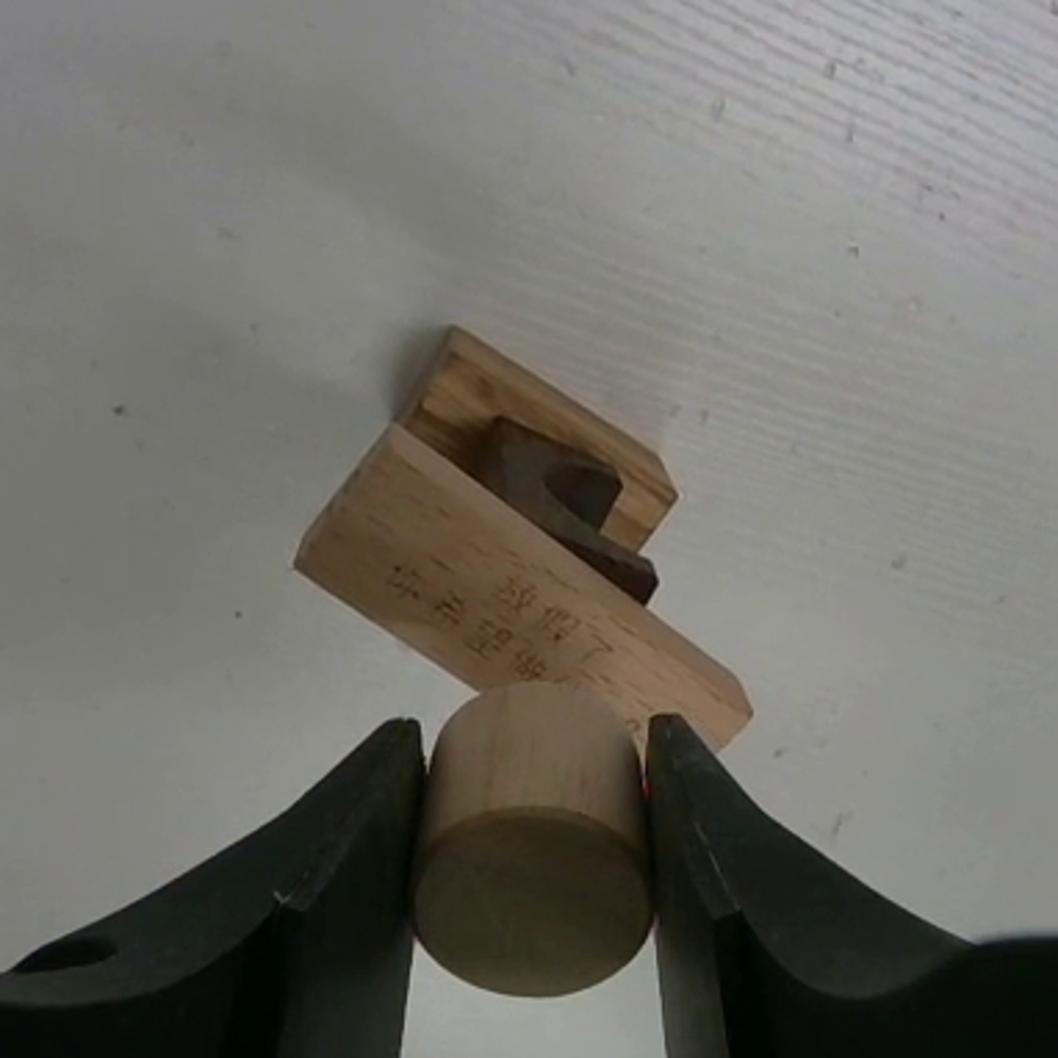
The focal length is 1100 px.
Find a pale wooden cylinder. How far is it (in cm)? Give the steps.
Pixel: (530, 887)
Edges: (533, 685), (533, 995)
Span in the image = 995 − 685 = 310 px
Physical span ≈ 3.8 cm
Depth = focal length × physical span / span in the image = 1100 × 3.8 / 310 = 13.5 cm
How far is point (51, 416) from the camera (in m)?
0.251
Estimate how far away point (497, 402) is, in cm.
23.0
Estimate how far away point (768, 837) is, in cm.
9.8
